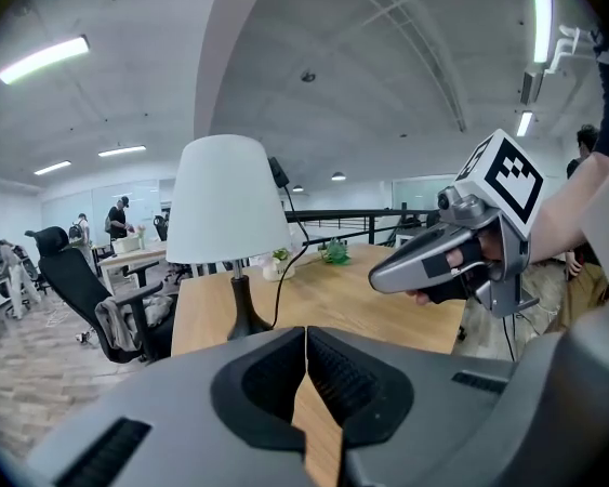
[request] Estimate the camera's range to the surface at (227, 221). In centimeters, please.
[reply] approximately 19.2 centimeters
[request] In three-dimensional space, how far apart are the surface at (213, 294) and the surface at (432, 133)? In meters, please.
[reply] approximately 7.093 meters
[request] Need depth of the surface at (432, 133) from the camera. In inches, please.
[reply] approximately 162.7 inches
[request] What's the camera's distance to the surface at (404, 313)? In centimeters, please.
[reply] approximately 36.9 centimeters
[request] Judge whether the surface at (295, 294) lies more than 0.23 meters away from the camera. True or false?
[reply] true
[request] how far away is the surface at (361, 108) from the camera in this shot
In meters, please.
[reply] approximately 3.530 meters
